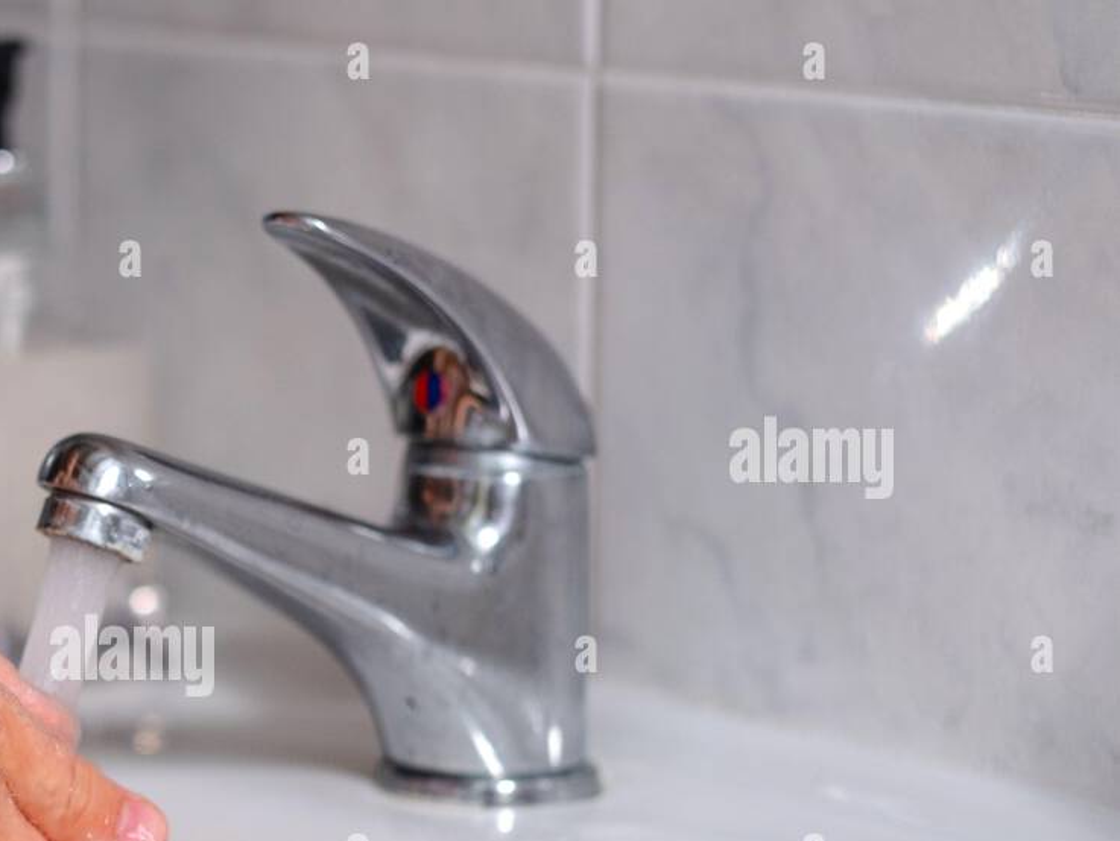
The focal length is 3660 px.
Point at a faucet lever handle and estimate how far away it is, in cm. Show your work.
Location: (446, 342)
Opposite edges: (275, 212), (584, 458)
Apparent size = √((584 − 275)² + (458 − 212)²) = 395 px
Physical size ≈ 8.8 cm
Distance from the camera = focal length × physical size ÷ apparent size = 3660 × 8.8 ÷ 395 = 81.5 cm
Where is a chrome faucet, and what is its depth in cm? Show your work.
Location: (447, 545)
Opposite edges: (263, 224), (584, 794)
Apparent size = √((584 − 263)² + (794 − 224)²) = 654 px
Physical size ≈ 14.8 cm
Distance from the camera = focal length × physical size ÷ apparent size = 3660 × 14.8 ÷ 654 = 82.8 cm
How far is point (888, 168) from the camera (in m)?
0.837
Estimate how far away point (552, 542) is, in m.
0.836
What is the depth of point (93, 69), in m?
1.062
